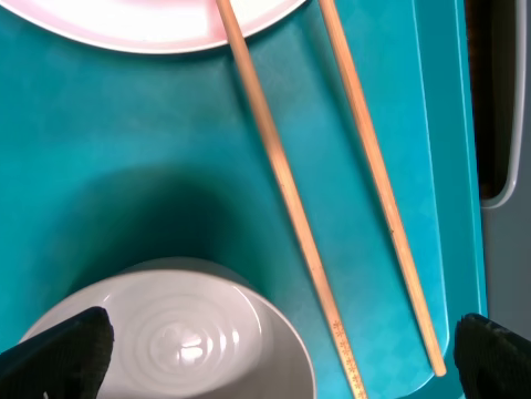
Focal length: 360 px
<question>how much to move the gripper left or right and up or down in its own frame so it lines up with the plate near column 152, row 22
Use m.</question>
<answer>Go 0.053 m left and 0.073 m up.</answer>
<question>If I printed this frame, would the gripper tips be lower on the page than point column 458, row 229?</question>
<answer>Yes.</answer>
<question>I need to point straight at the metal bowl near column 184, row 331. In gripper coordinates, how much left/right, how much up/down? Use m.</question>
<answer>Shift 0.048 m left and 0.061 m down.</answer>
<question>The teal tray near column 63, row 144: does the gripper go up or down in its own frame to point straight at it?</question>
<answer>You'd move up.</answer>
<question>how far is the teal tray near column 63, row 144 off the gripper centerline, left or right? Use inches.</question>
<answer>Looks like 3.8 in left.</answer>
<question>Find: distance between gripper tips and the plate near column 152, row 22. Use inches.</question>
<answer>5.0 in, roughly.</answer>
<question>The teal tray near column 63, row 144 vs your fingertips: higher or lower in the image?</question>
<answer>The teal tray near column 63, row 144 is higher in the image.</answer>
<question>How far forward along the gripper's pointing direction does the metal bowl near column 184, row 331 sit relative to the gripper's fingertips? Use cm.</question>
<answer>Still 5.7 cm.</answer>
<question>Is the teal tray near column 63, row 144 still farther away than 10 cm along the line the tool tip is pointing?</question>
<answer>No.</answer>
